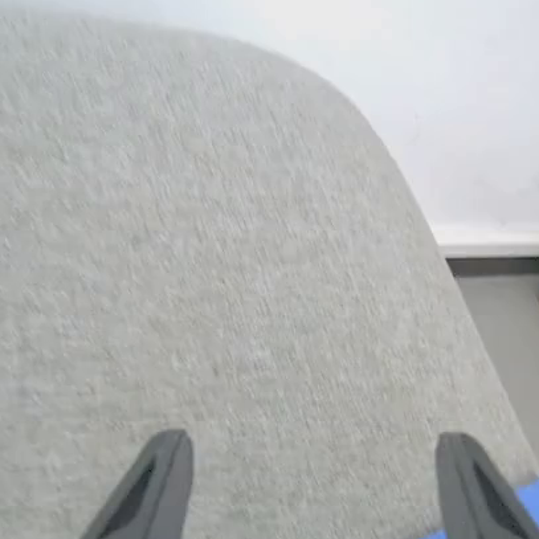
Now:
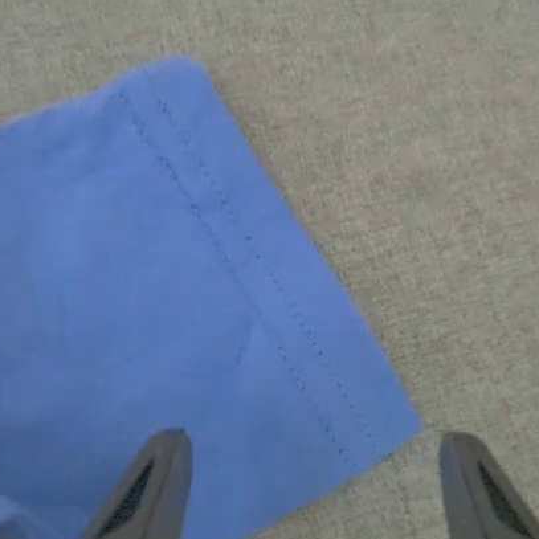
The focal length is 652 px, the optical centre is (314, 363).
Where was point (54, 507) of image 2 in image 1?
out of view
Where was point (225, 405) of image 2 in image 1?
out of view
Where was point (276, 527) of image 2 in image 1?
out of view
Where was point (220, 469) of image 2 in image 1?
out of view
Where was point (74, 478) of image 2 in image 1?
out of view
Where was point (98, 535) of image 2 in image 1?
on the gripper
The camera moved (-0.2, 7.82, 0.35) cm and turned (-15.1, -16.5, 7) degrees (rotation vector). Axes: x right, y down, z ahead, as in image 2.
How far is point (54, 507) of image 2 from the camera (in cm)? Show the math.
In image 1: out of view, so can't triangulate
Estimated depth ~ 12.5 cm
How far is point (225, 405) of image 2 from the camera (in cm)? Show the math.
In image 1: out of view, so can't triangulate
Estimated depth ~ 13.4 cm
